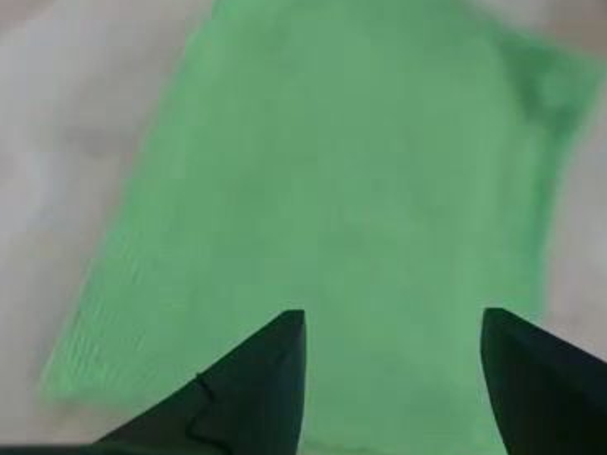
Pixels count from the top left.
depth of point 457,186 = 9 in
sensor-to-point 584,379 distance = 3 in
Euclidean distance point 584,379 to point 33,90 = 7 in
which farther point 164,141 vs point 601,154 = point 601,154
